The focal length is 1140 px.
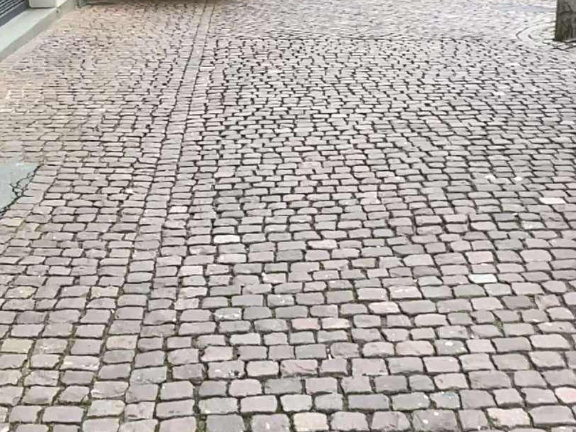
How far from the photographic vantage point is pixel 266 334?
3570 millimetres

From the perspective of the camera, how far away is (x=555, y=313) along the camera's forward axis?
144 inches

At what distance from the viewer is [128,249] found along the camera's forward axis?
171 inches

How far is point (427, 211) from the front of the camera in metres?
4.66

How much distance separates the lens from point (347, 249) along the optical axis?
428cm

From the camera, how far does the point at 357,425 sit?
118 inches

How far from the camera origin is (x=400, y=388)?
10.5 ft

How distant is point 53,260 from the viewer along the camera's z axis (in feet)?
13.9

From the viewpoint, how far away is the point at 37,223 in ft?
15.2
